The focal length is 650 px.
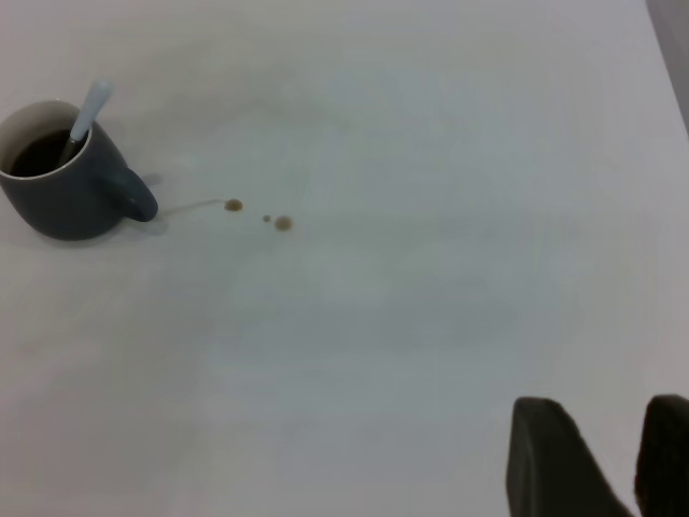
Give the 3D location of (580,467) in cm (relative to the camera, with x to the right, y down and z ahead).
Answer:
(3.6, 3.0, 9.7)

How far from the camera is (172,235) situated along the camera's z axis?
1.848 feet

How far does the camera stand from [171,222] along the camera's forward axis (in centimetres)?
57.0

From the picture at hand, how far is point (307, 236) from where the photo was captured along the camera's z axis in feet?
1.84

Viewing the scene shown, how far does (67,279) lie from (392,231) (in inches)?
10.76

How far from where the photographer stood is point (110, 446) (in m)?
0.47

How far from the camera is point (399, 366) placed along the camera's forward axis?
49.9cm

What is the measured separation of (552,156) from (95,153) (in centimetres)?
39.3

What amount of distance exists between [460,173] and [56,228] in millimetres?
349

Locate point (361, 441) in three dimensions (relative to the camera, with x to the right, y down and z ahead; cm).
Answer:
(1.6, 12.7, 47.2)

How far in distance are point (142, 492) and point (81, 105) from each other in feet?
1.24

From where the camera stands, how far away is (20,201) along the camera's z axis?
1.688 ft

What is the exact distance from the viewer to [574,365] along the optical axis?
498mm

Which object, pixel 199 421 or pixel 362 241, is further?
pixel 362 241

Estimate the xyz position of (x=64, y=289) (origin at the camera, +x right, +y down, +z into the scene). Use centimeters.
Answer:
(-22.4, 2.1, 53.9)

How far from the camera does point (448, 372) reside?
0.50m

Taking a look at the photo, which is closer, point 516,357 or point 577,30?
point 516,357

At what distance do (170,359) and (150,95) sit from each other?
0.923ft

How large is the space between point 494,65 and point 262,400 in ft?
1.33

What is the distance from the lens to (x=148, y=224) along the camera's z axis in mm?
569

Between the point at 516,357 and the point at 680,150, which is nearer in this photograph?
the point at 516,357

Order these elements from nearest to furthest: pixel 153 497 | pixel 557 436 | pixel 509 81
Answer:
pixel 557 436, pixel 153 497, pixel 509 81

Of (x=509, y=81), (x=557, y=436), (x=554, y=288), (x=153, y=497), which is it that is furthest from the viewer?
(x=509, y=81)
